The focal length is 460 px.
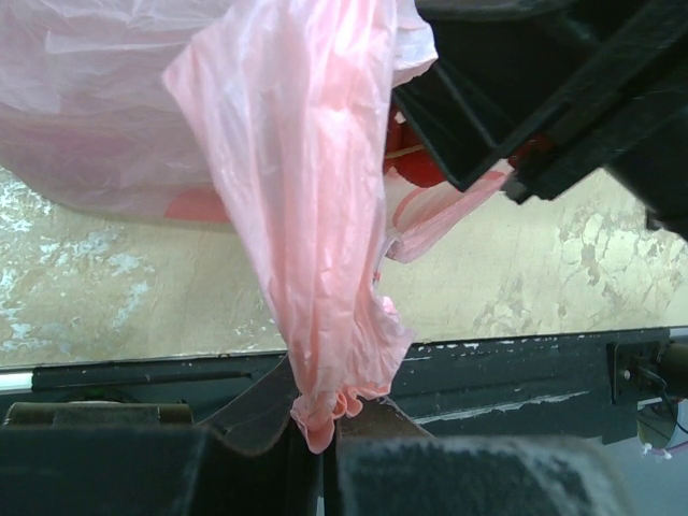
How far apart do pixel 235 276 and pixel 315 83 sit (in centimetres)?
26.2

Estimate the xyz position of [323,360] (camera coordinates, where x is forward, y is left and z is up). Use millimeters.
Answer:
(83, 4, -18)

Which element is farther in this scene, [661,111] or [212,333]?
[212,333]

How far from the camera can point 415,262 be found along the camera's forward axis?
1.310 ft

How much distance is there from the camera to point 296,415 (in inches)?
3.19

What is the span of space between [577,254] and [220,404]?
1.317ft

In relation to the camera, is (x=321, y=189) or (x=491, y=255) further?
(x=491, y=255)

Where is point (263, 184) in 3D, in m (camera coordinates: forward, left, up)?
(0.081, 0.014, 0.013)

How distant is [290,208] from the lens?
81mm

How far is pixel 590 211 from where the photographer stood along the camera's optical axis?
511mm

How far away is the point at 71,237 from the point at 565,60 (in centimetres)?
27.9

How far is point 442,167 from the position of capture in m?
0.17

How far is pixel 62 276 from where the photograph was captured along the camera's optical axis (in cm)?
27.9

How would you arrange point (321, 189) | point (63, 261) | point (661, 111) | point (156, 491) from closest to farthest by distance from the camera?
point (156, 491) < point (321, 189) < point (661, 111) < point (63, 261)

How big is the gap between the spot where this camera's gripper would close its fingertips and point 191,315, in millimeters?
192

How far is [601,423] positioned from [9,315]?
55.5 cm

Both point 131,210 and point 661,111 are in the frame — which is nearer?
point 661,111

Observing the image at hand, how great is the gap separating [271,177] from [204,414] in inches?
10.55

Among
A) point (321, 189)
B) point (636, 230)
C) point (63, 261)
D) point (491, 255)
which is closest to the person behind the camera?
point (321, 189)

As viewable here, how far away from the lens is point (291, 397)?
89 mm

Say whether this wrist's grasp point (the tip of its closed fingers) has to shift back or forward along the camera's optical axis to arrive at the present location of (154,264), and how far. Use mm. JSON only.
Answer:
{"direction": "forward", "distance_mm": 155}

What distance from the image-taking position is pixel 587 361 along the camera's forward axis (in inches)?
19.62

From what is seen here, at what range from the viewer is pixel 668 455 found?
55.8 cm

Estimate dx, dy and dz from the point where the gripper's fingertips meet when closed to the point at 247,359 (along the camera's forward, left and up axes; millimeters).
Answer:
(180, 63, -47)

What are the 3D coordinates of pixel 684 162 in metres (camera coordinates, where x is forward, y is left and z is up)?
(0.134, -0.101, 0.028)

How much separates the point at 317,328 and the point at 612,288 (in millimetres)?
546

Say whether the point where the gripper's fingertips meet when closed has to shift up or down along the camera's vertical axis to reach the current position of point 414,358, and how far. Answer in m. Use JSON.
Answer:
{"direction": "down", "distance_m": 0.061}
